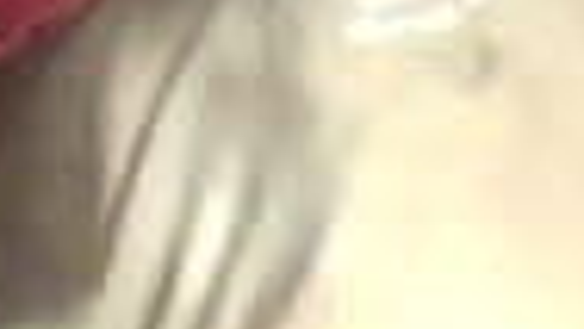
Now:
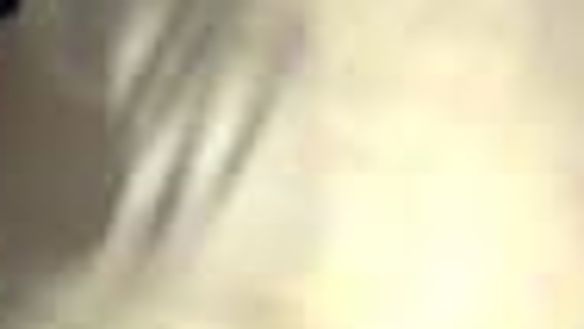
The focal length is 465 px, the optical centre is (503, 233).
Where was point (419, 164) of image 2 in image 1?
out of view
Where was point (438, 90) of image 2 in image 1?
out of view
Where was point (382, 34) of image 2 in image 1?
out of view
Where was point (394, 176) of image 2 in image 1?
out of view
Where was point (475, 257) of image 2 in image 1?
out of view
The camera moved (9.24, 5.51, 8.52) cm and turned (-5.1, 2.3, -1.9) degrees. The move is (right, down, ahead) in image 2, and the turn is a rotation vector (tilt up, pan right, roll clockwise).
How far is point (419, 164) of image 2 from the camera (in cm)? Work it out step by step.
In image 1: out of view, so can't triangulate
Depth by eye ≈ 12.4 cm
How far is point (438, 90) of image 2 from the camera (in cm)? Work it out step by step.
In image 1: out of view, so can't triangulate
Depth by eye ≈ 11.9 cm
